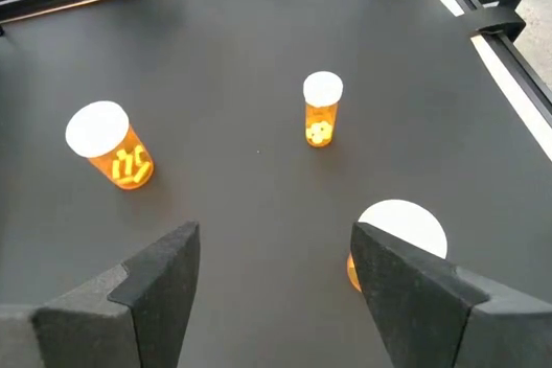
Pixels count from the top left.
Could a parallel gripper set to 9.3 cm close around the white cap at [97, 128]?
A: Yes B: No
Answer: A: Yes
